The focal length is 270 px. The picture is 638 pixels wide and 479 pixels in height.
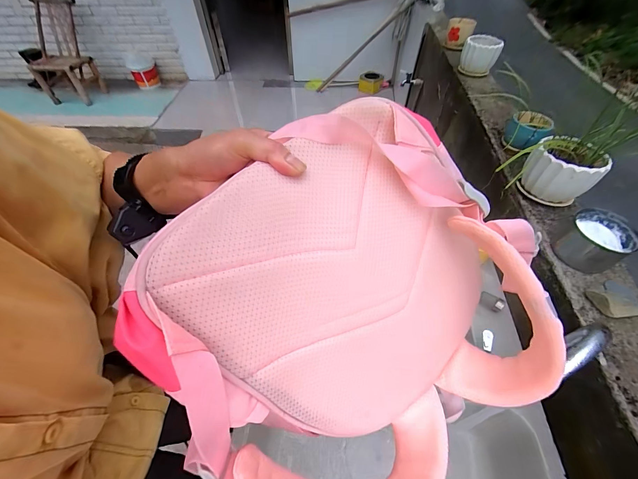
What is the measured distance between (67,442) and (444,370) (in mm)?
361

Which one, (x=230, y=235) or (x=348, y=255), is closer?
(x=230, y=235)

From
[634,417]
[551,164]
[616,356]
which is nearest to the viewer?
[634,417]

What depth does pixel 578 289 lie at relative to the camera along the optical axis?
0.500m

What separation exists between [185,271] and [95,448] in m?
0.284

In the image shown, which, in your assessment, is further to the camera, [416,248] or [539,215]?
[539,215]

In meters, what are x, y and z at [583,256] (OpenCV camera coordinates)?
(0.497, 0.032, 0.514)

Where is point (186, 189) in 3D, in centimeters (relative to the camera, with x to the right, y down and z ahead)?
(-12.1, -4.6, 25.0)

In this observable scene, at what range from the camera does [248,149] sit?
228 millimetres

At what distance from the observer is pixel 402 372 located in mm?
304

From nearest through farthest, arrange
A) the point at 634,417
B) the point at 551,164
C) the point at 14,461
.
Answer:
the point at 14,461
the point at 634,417
the point at 551,164

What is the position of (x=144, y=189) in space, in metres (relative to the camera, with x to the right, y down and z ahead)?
(-0.175, -0.050, 0.274)

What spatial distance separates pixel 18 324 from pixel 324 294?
225 millimetres

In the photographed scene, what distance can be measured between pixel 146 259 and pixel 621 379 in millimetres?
641

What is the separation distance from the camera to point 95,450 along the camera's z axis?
0.303m

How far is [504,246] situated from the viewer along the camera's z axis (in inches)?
9.11

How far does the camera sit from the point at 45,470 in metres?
0.186

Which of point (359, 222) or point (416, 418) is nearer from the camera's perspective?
point (359, 222)

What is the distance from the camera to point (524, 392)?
0.909 ft

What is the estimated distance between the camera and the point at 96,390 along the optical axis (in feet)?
0.834

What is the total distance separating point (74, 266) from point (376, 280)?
0.954 ft

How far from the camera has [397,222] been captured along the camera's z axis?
264 mm

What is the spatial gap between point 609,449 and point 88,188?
763mm
